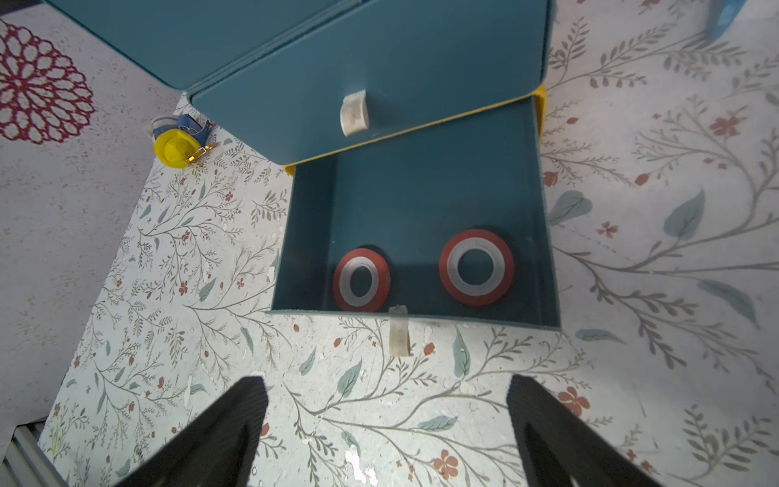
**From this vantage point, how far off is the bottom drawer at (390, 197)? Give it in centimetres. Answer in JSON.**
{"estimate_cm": 26.1}

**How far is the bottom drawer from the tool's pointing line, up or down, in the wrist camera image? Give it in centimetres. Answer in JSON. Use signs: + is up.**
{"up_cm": 0.4}

